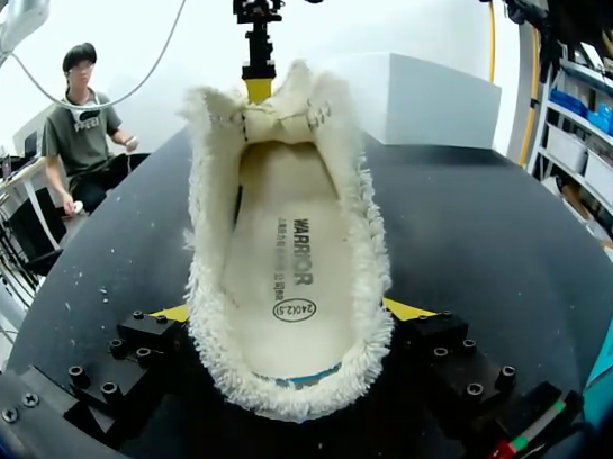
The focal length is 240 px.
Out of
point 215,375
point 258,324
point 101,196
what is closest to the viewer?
point 215,375

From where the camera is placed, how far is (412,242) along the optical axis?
0.525ft

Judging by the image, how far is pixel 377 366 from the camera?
7.1cm

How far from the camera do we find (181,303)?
116mm

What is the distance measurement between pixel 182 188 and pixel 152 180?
66 millimetres

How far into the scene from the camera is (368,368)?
2.76 inches

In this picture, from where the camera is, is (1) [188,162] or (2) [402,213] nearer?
(2) [402,213]

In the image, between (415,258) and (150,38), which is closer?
(415,258)

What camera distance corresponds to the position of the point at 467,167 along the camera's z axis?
278 mm

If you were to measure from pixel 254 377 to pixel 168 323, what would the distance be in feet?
0.120

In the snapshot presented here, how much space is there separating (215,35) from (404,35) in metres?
1.011

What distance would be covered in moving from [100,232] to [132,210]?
0.042 m

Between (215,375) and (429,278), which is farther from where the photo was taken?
(429,278)

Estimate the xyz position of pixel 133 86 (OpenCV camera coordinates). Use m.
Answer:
(-1.044, -0.862, 0.959)

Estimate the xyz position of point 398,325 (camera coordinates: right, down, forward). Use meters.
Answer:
(0.037, 0.038, 0.084)

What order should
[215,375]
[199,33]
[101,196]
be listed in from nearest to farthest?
1. [215,375]
2. [101,196]
3. [199,33]

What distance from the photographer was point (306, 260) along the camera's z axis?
11.9 centimetres

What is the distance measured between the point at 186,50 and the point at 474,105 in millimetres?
1385

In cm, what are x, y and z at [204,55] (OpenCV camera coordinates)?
(-54.8, -94.2, 95.1)

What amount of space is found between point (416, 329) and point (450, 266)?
91 millimetres

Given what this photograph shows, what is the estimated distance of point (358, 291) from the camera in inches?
3.52

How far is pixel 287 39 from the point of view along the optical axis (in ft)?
3.022

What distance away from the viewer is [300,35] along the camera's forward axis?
2.970 feet
